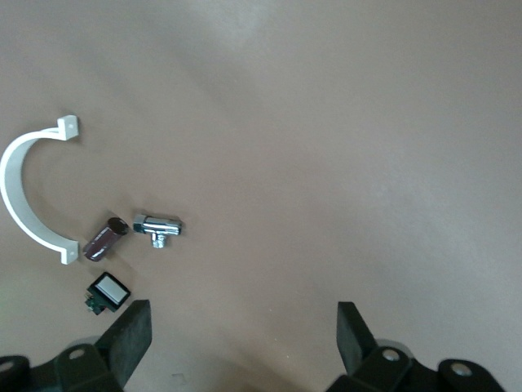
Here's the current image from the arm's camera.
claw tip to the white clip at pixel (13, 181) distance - 41 centimetres.
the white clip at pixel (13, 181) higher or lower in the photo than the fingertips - Higher.
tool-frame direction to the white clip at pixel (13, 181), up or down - Up.
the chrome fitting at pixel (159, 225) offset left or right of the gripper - 12 centimetres to the left.
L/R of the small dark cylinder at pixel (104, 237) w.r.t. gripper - Left.
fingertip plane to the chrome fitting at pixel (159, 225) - 24 centimetres.
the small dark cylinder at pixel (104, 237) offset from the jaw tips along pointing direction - 24 centimetres.
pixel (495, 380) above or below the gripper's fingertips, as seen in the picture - Below.
